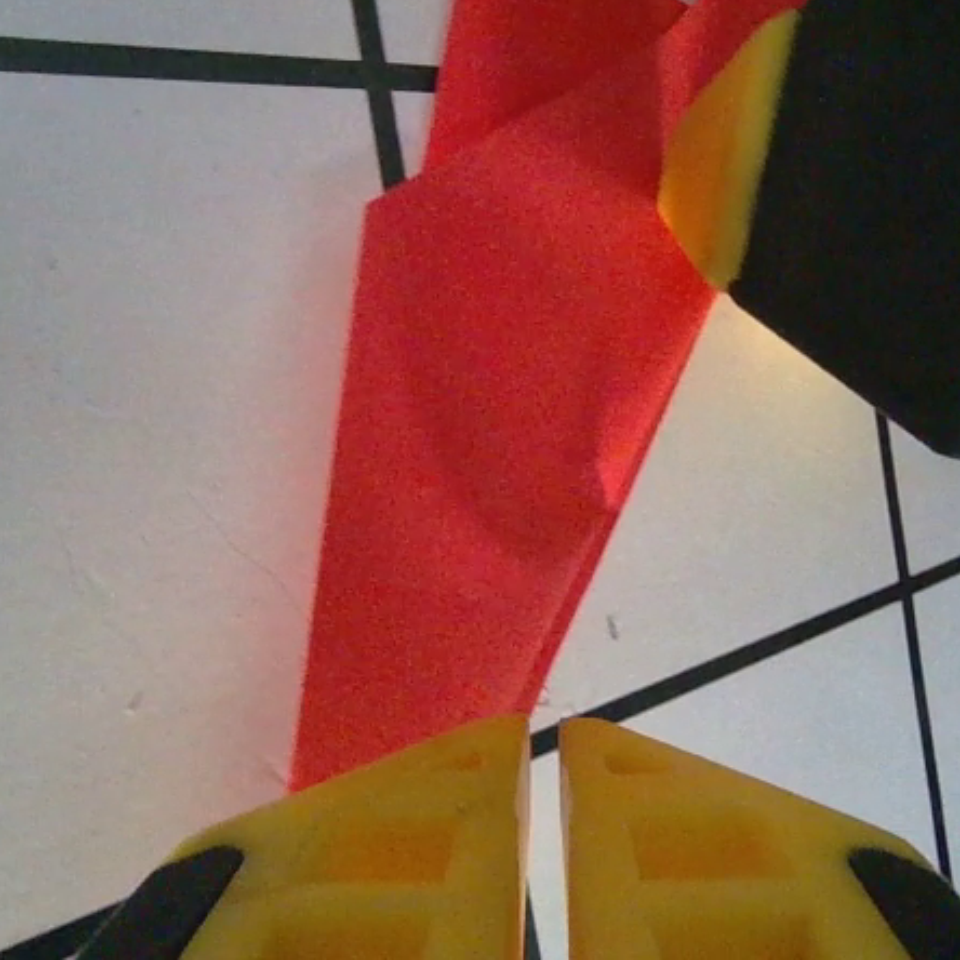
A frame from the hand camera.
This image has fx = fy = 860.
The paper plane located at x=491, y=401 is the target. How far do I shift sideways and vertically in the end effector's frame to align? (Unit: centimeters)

left by 0.7; up by 2.2

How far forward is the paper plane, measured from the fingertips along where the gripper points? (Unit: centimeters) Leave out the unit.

4.8

